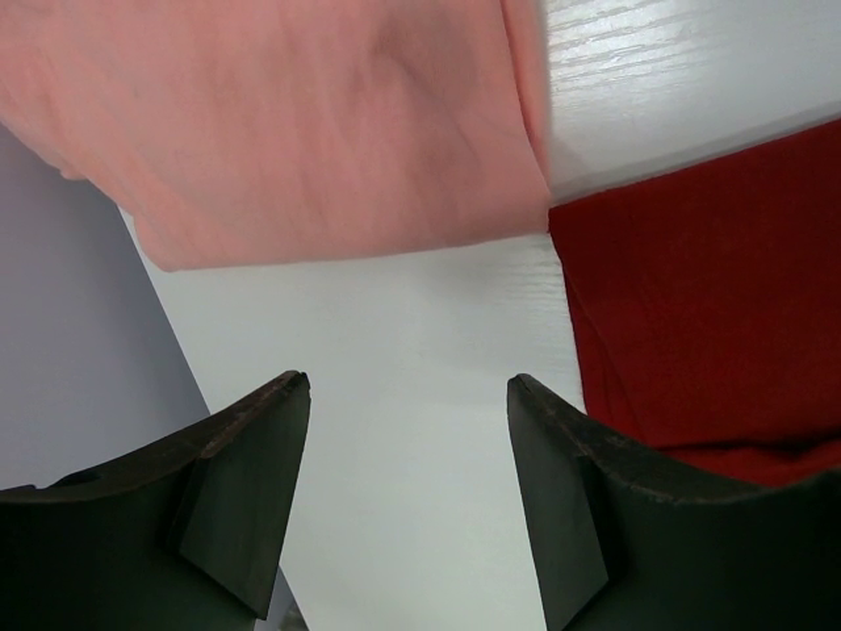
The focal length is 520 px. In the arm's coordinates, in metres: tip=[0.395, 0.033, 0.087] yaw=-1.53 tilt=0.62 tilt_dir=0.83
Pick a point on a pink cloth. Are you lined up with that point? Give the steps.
Pink cloth: pixel (260, 132)
Going straight down, the gripper lands at: (489, 292)
Error right in the picture ≈ -0.066 m
Error up in the picture ≈ 0.063 m
Picture right, in the arm's axes = (cos(yaw), sin(yaw)) = (cos(-1.53), sin(-1.53)) = (0.041, -0.999)
Picture up, in the arm's axes = (-sin(yaw), cos(yaw)) = (0.999, 0.041)
Move = error right * picture right + error up * picture up = -0.066 * (0.041, -0.999) + 0.063 * (0.999, 0.041) = (0.060, 0.069) m
New position = tip + move = (0.395, 0.033) + (0.060, 0.069) = (0.455, 0.102) m
Length of the move = sqrt(0.060^2 + 0.069^2) = 0.091 m
Lined up (within 0.02 m)? 0.091 >= 0.02, so no
